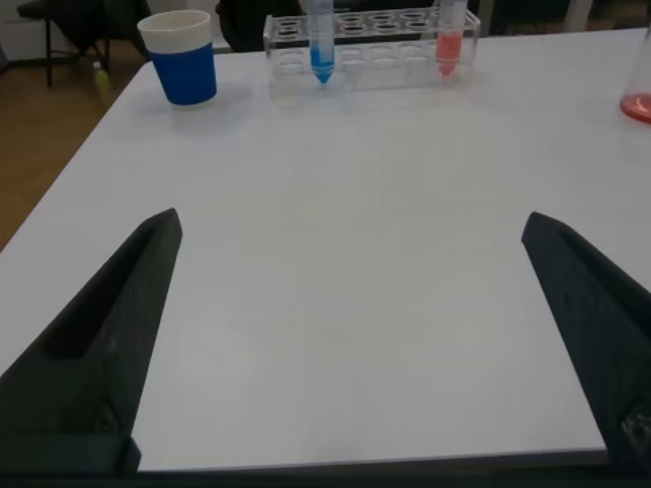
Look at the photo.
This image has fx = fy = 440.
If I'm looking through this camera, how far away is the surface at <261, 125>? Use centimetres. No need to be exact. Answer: Around 47 cm.
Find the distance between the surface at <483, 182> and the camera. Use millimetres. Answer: The camera is 376 mm from the surface at <483, 182>.
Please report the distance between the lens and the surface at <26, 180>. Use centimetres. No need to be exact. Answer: I'd say 174 cm.
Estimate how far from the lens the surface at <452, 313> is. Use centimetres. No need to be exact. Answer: Depth: 28 cm.
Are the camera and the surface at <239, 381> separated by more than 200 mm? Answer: Yep
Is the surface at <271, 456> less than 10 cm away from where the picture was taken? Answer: Nope
